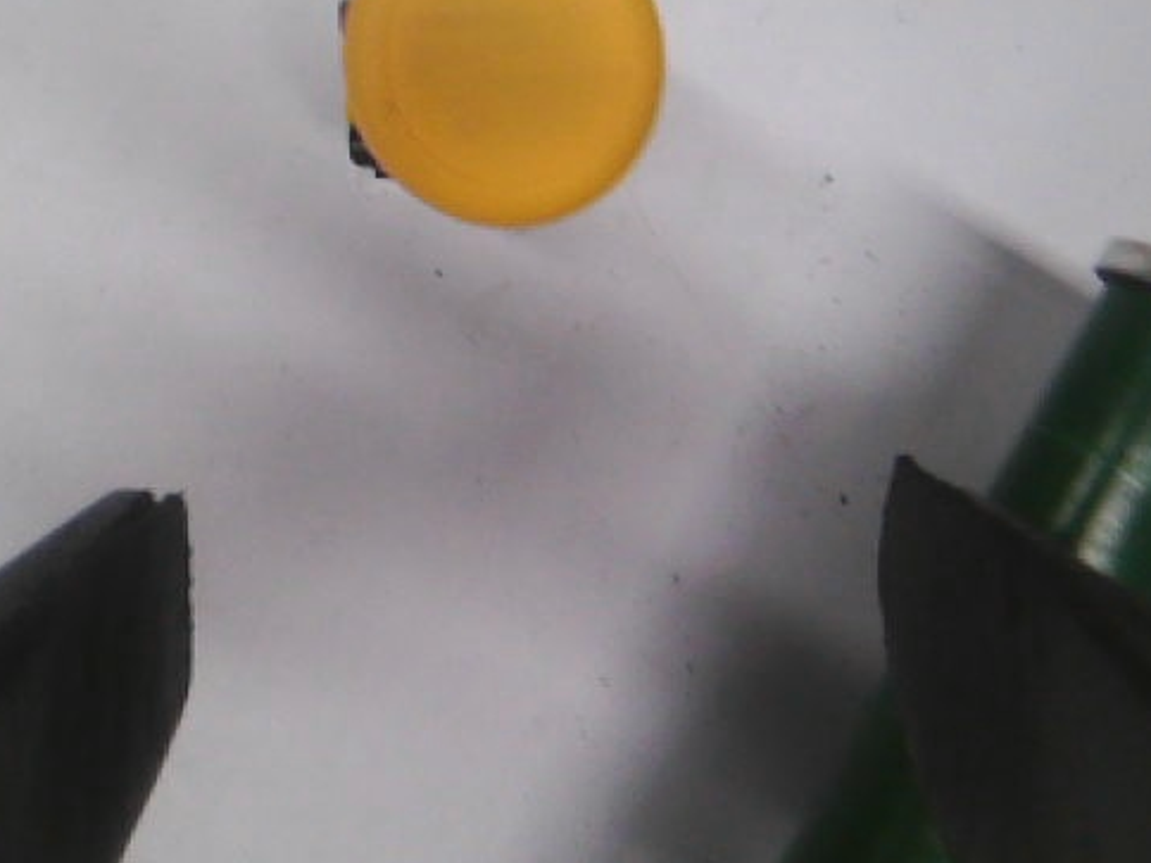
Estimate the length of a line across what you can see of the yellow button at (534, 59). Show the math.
Real size ≈ 3.8 cm
Edge pixels: (346, 59), (662, 59)
Apparent size = 662 - 346 = 316 px
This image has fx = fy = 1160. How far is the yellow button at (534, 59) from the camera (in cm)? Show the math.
Depth = focal length × real size / apparent size = 1160 × 3.8 / 316 = 13.9 cm
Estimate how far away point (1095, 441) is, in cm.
16.2
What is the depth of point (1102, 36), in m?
0.22
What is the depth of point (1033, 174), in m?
0.23
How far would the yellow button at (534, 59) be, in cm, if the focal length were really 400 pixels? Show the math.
Depth = focal length × real size / apparent size = 400 × 3.8 / 316 = 4.8 cm
